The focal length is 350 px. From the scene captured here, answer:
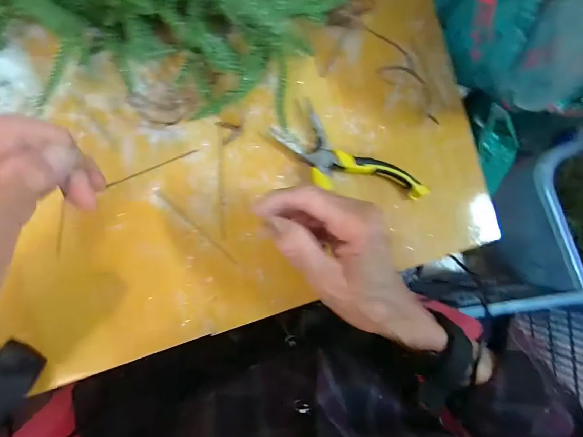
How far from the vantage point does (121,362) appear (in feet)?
0.926

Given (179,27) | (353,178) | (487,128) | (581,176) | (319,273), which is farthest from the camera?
(581,176)

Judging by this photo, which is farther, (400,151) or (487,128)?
(487,128)

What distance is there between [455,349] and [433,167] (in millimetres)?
172

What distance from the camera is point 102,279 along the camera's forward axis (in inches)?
11.29

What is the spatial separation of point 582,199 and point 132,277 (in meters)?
1.063

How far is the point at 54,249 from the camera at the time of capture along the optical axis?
280 mm

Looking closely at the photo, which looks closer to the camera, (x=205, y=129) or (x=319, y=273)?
(x=319, y=273)

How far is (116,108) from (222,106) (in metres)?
0.088

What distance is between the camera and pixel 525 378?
0.282m

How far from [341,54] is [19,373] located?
0.338m

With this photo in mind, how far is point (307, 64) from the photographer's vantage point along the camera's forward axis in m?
0.317

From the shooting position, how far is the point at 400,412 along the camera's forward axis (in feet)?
0.996

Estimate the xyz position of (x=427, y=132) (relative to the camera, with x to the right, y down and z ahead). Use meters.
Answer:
(0.133, -0.085, 0.338)

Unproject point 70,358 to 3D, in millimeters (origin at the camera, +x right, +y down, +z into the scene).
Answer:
(-174, 110, 272)

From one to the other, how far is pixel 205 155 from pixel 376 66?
179 mm

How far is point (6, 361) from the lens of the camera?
0.657 ft

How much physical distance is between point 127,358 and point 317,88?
0.287 meters

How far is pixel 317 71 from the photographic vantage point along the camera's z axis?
0.319 m

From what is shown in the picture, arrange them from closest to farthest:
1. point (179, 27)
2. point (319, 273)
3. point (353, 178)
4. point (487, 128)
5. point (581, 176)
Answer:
1. point (319, 273)
2. point (179, 27)
3. point (353, 178)
4. point (487, 128)
5. point (581, 176)

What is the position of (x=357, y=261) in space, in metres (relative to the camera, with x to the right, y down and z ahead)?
(0.042, 0.027, 0.219)

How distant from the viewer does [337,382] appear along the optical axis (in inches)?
11.98

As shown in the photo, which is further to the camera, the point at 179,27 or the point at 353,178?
the point at 353,178
